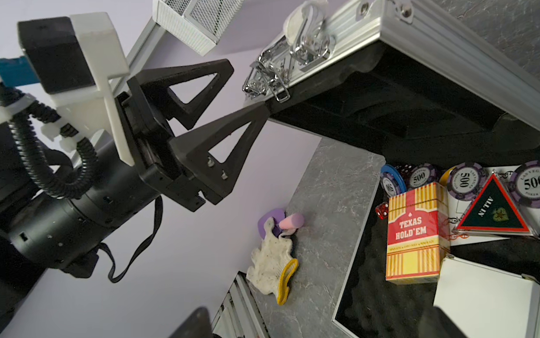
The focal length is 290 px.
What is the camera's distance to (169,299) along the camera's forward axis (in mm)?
677

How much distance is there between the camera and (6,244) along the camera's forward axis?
0.745ft

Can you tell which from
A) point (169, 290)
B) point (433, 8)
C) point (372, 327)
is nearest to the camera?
point (433, 8)

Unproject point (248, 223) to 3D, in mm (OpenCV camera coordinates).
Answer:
(-43, 117, 697)

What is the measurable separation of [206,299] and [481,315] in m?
0.604

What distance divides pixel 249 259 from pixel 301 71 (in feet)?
1.939

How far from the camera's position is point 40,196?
236mm

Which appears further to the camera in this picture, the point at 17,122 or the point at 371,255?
the point at 371,255

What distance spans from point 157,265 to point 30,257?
455mm

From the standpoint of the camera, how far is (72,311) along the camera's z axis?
0.632 m

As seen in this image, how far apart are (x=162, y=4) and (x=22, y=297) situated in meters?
0.387

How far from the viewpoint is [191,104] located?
0.940 ft

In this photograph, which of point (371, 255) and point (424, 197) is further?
point (371, 255)

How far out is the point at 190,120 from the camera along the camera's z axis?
29.0cm

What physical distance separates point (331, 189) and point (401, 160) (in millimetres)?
194

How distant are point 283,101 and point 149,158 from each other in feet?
0.319

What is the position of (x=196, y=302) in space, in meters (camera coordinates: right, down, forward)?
(-0.157, 0.276, 0.692)

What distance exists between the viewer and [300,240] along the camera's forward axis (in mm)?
540

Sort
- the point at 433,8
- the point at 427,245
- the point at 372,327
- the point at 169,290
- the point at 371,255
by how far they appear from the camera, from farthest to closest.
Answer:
the point at 169,290
the point at 371,255
the point at 372,327
the point at 427,245
the point at 433,8

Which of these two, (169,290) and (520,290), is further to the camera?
(169,290)

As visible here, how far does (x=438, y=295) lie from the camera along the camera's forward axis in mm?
228

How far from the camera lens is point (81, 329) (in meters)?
0.639

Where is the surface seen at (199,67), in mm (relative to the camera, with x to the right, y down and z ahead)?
(-57, -81, 258)
